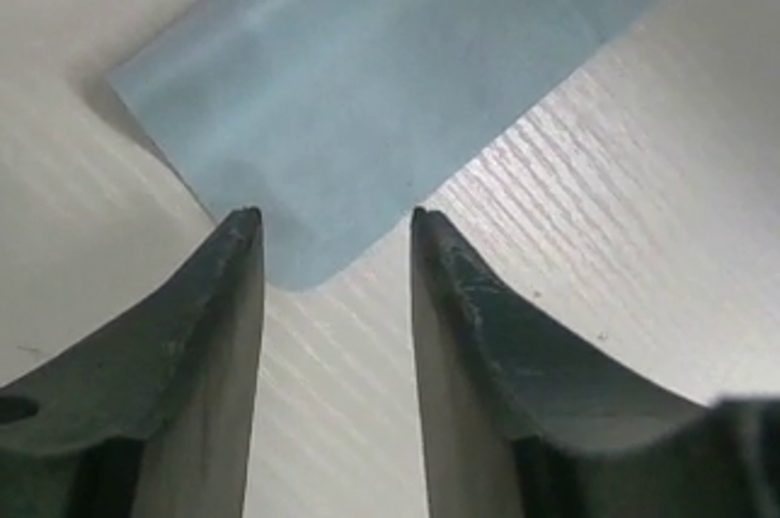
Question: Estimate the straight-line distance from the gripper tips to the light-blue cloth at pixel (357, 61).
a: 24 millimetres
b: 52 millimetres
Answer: b: 52 millimetres

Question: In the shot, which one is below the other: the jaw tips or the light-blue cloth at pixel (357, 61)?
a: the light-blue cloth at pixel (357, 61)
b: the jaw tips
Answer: b: the jaw tips

